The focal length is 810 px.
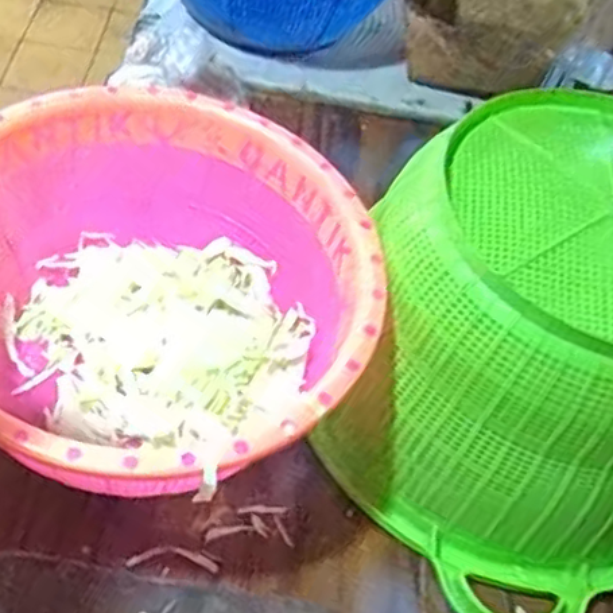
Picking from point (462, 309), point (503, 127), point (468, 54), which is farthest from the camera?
point (468, 54)

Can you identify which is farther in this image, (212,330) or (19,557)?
(212,330)

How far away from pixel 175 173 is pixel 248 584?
0.319m

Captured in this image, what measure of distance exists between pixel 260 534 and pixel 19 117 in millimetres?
350

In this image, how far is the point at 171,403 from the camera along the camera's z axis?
0.601 meters

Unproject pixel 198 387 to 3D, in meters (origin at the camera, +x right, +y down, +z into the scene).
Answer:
(-0.080, 0.059, 0.592)

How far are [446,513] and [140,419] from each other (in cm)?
22.7

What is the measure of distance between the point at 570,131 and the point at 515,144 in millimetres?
48

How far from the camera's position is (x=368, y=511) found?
1.960 feet

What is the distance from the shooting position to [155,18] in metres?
0.892

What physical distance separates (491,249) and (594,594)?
257 millimetres

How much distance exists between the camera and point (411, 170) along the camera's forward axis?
572 millimetres

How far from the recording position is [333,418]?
24.35 inches

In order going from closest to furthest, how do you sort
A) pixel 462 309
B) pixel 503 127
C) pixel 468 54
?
1. pixel 462 309
2. pixel 503 127
3. pixel 468 54

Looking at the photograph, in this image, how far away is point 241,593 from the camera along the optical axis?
1.791ft

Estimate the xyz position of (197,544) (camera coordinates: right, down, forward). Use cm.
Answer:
(-7.7, 16.7, 56.7)

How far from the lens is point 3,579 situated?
51.0cm

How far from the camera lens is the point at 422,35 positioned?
84.9 cm

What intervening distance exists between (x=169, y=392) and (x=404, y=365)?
0.180 meters

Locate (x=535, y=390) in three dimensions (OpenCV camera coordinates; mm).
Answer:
(131, 48, 489)

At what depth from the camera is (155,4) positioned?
35.39 inches

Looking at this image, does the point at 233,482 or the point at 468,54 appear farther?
the point at 468,54

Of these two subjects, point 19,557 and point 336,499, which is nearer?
point 19,557
